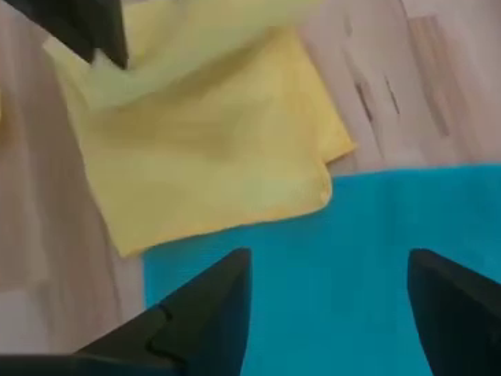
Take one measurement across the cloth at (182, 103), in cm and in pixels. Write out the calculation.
True span ≈ 15.4 cm
Endpoints: (77, 137), (310, 64)
Apparent span = sqrt((310 - 77)^2 + (137 - 64)^2) = 244 px
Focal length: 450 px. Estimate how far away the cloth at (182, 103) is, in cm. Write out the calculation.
Distance from the camera = focal length * true span / apparent span = 450 * 15.4 / 244 = 28.4 cm
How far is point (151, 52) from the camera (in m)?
0.199
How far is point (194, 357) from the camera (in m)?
0.062
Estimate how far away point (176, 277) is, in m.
0.256
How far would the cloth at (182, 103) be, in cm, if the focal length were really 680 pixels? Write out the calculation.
Distance from the camera = focal length * true span / apparent span = 680 * 15.4 / 244 = 42.9 cm
